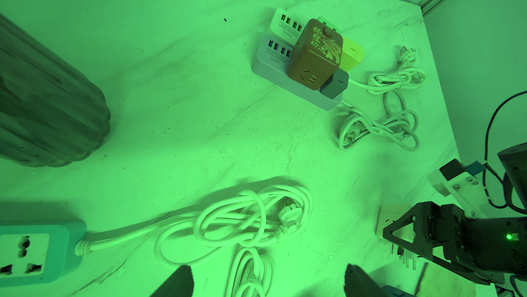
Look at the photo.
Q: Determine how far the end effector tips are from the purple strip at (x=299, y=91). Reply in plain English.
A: About 29.3 centimeters straight-line.
